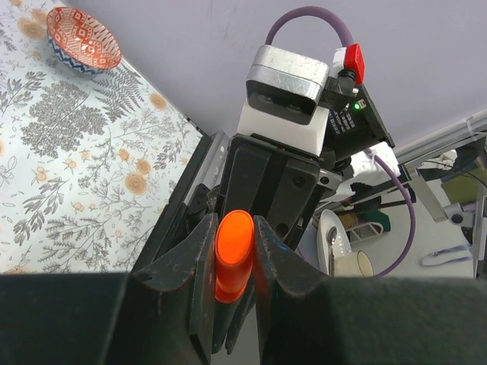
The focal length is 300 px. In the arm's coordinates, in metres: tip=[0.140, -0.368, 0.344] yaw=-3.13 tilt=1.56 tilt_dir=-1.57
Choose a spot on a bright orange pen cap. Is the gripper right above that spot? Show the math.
Bright orange pen cap: at (233, 245)
Spot straight below the gripper: (29, 329)
Error right in the image ≈ -0.014 m (as if seen from straight overhead; perspective puts the point's pixel right of the landing spot)
Error up in the image ≈ -0.024 m (as if seen from straight overhead; perspective puts the point's pixel above the landing spot)
Image right, in the arm's axes = (cos(yaw), sin(yaw)) = (cos(-3.13), sin(-3.13)) = (-1.000, -0.012)
Image up, in the arm's axes = (-sin(yaw), cos(yaw)) = (0.012, -1.000)
Move = error right × image right + error up × image up = -0.014 × (-1.000, -0.012) + (-0.024) × (0.012, -1.000) = (0.014, 0.024) m
Target = tip + move = (0.140, -0.368) + (0.014, 0.024) = (0.154, -0.344) m
Distance to move = √(0.014² + 0.024²) = 0.028 m
Lined up (within 0.02 m)? 0.028 ≥ 0.02, so no
